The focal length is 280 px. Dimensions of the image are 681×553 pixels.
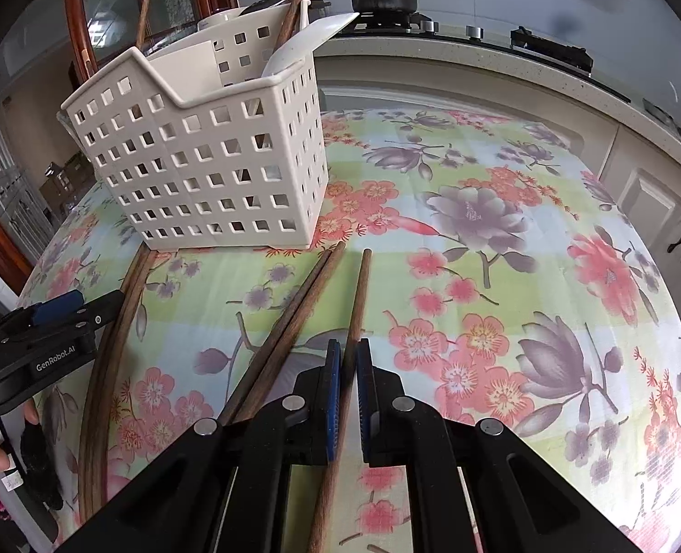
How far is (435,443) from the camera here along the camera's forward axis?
6.0 cm

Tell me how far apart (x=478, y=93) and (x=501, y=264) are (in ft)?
1.448

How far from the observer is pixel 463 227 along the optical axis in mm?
178

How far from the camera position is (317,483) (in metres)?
0.096

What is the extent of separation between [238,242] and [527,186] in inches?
9.66

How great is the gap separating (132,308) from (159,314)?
3.1cm

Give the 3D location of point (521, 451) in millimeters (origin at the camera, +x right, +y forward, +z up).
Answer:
(46, 51, -45)

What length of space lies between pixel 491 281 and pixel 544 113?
45.1cm

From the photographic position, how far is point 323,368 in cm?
9.9

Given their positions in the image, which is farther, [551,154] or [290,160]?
[551,154]

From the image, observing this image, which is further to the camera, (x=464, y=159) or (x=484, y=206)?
(x=464, y=159)

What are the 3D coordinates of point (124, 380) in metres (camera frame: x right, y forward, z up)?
(-0.138, 0.131, -0.065)

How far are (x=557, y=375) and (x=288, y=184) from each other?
172 millimetres

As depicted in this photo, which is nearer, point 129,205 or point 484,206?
point 129,205

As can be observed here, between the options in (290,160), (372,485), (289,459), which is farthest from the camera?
(290,160)

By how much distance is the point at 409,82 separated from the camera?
0.458 meters

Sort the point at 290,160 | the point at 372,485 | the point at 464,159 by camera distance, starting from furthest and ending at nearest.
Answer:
the point at 464,159 > the point at 290,160 > the point at 372,485

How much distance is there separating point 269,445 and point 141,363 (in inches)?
5.23

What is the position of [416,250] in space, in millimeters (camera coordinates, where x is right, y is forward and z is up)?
(47, 169, 16)

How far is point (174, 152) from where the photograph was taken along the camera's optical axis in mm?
122

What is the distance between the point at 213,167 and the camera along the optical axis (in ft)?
0.424

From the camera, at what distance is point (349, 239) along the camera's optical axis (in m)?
0.181

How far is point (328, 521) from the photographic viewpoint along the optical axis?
0.084m
